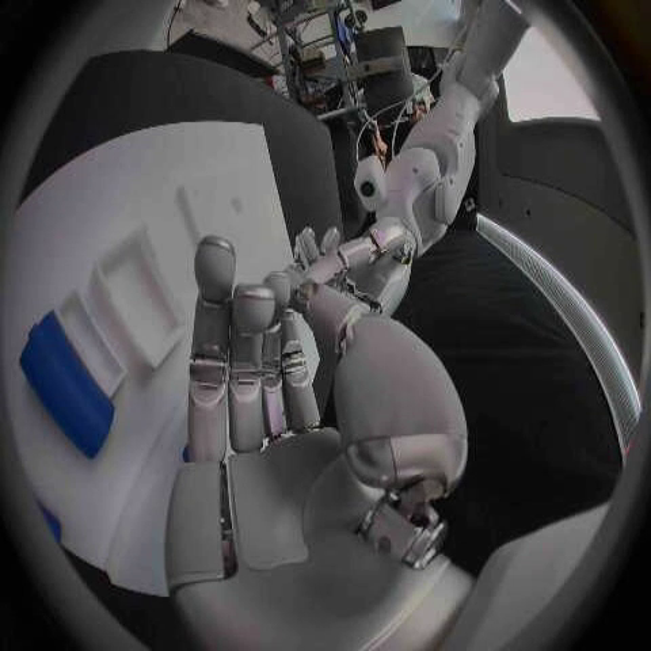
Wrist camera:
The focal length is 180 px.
Farther one, the spot at (465, 320) or the spot at (204, 224)?
spot at (465, 320)
Is the spot at (209, 160) at less than 3.7 inches from the camera? True or false?
false
Quick one: depth of the spot at (243, 251) (inches)?
7.3
How far away from the viewer does the spot at (162, 373) sit (inches)?
4.2
Of the spot at (220, 159) and the spot at (190, 182), which one is farther from the camera?
spot at (220, 159)
how far the spot at (209, 160) from the spot at (190, 182)
Use inches.
1.2
Determine the distance from the spot at (204, 224) to the spot at (162, 373). Use inches.
4.2
